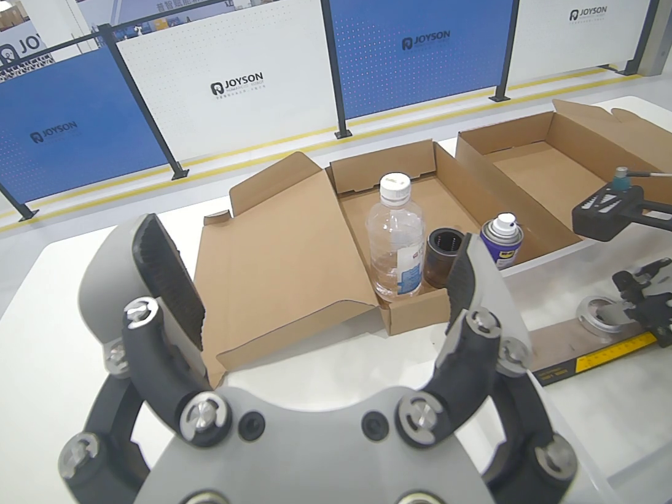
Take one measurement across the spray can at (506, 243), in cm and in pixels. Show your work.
Physical size ≈ 5.2 cm
Opposite edges: (493, 219), (515, 258)
Apparent size = √((515 − 493)² + (258 − 219)²) = 45 px
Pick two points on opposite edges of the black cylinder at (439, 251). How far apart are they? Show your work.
Physical size ≈ 8.0 cm
Opposite edges: (428, 283), (449, 228)
Apparent size = √((449 − 428)² + (283 − 228)²) = 59 px
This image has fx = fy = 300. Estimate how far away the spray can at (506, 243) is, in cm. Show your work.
Depth = focal length × physical size / apparent size = 300 × 5.2 / 45 = 34.7 cm
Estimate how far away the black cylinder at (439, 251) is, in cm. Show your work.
Depth = focal length × physical size / apparent size = 300 × 8.0 / 59 = 40.7 cm
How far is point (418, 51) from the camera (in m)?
2.256
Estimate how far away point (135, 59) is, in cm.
200.8
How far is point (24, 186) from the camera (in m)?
2.401
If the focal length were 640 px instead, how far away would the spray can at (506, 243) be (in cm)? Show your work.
Depth = focal length × physical size / apparent size = 640 × 5.2 / 45 = 74.0 cm
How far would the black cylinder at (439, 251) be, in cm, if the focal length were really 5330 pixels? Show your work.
Depth = focal length × physical size / apparent size = 5330 × 8.0 / 59 = 722.7 cm
